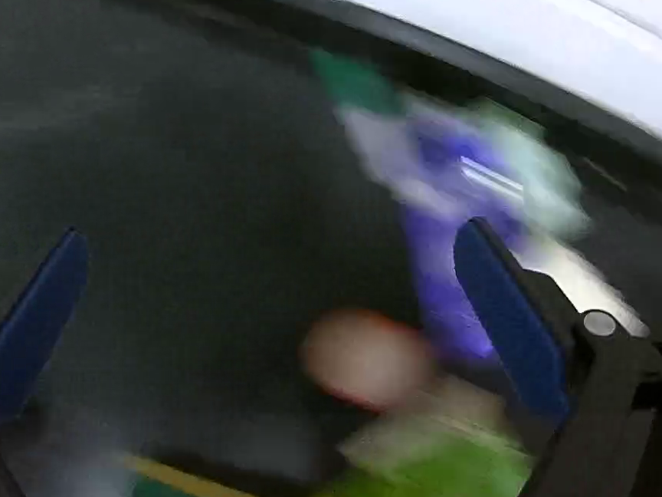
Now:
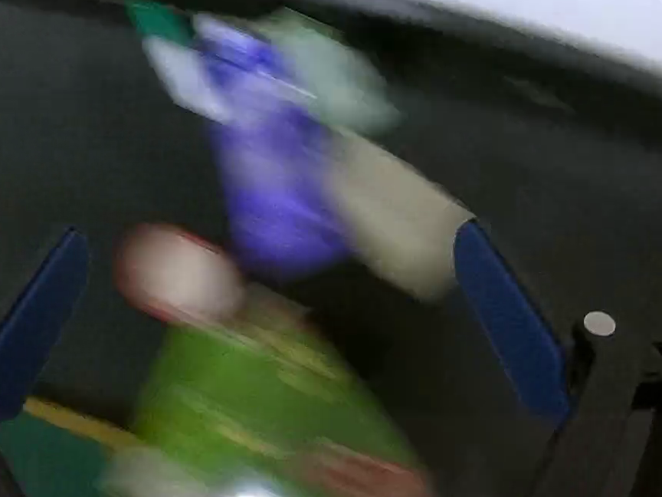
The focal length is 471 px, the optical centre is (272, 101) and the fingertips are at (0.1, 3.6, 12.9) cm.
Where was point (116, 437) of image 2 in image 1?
out of view
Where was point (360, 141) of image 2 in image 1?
[556, 245]
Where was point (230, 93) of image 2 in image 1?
[435, 177]
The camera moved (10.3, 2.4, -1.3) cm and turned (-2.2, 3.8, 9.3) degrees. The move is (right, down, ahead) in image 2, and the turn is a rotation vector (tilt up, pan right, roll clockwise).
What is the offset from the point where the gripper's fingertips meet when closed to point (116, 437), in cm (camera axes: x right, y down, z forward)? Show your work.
In image 1: out of view, so can't triangulate
Depth: about 18.4 cm
Right of the camera: about -7.9 cm
Down from the camera: about 17.0 cm
Offset = (right, down, depth) - fingertips = (-7.9, 17.0, 18.4) - (0.1, 3.6, 12.9) = (-8.0, 13.4, 5.5) cm
Is that point where the fingertips would close? no
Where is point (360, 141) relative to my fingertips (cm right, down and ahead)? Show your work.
In image 1: (556, 245)
Lens distortion: too large to triangulate
Depth: about 22.8 cm
Right of the camera = (x - centre x) * depth / focal length = (360 - 272) * 22.8 / 471 = 4.3 cm
Down from the camera = (y - centre y) * depth / focal length = (141 - 101) * 22.8 / 471 = 1.9 cm
Offset = (right, down, depth) - fingertips = (4.3, 1.9, 22.8) - (0.1, 3.6, 12.9) = (4.2, -1.7, 9.9) cm
Is that point where the fingertips would close? no
